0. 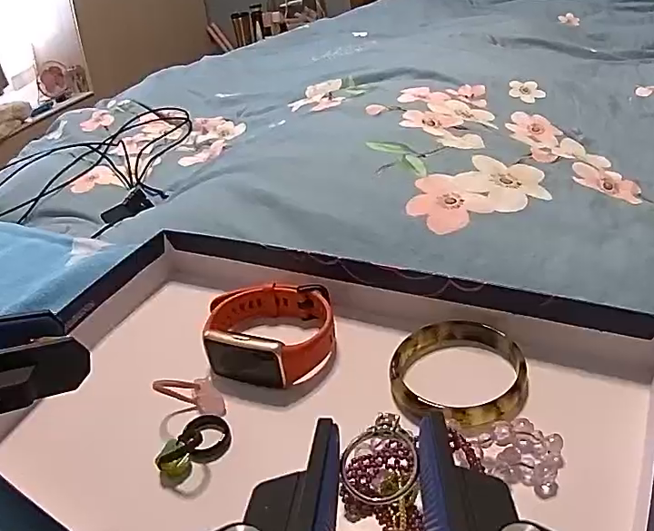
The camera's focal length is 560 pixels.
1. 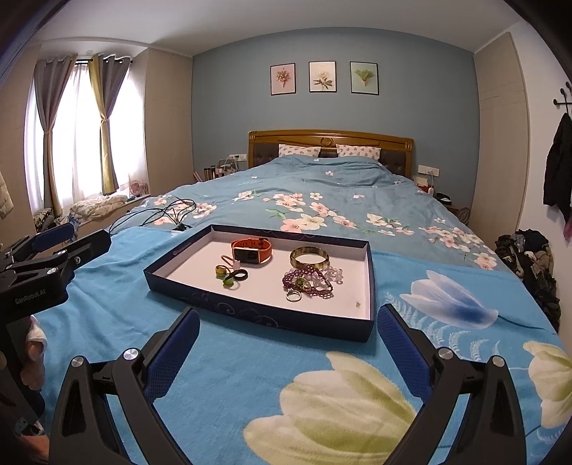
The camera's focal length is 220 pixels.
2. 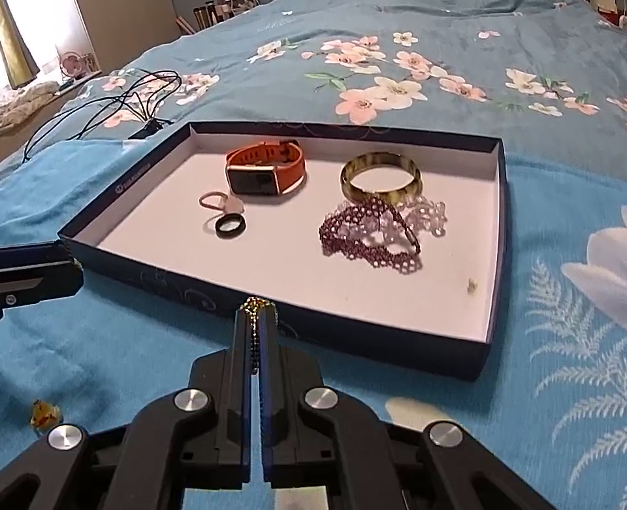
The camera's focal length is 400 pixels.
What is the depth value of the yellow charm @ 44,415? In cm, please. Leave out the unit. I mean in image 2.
17.3

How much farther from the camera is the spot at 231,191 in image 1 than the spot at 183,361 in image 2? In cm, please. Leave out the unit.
92.7

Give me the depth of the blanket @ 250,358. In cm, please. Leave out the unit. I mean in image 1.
18.8

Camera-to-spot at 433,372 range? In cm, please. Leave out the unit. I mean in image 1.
5.5

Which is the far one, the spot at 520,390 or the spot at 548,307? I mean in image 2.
spot at 548,307

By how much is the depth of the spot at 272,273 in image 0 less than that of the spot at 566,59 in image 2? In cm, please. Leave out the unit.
41.6

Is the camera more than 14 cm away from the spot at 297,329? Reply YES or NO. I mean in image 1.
YES.

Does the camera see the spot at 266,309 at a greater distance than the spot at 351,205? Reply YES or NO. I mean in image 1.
NO.

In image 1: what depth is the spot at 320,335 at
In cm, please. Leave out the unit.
21.0

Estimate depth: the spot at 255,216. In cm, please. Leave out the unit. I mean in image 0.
54.5

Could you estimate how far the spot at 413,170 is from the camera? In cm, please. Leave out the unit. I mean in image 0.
54.7

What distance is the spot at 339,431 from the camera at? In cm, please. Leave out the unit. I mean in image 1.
11.8

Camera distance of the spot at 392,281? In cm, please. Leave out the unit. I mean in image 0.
27.9

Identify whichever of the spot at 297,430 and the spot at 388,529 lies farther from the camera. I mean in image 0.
spot at 297,430

